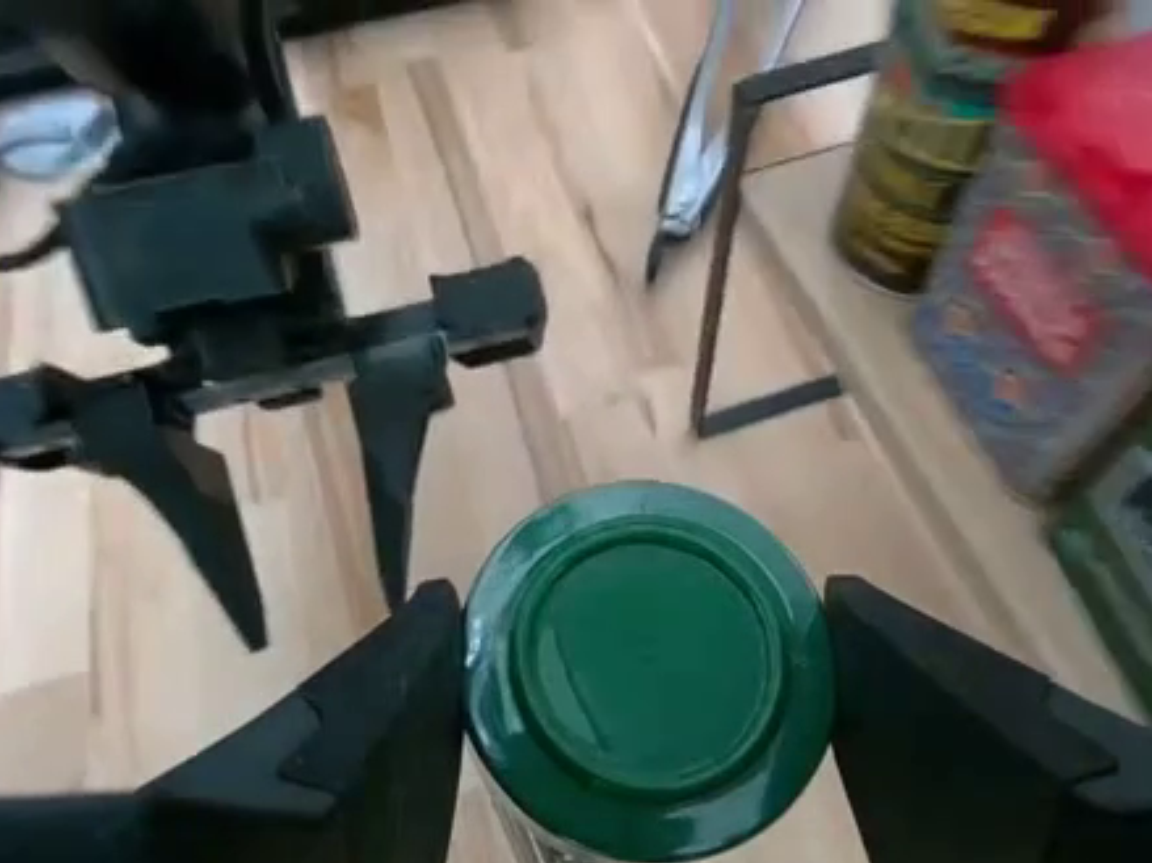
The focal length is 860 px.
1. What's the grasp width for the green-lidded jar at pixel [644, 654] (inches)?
Just about 1.7 inches.
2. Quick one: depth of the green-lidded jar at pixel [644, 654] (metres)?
It's roughly 0.097 metres from the lens.
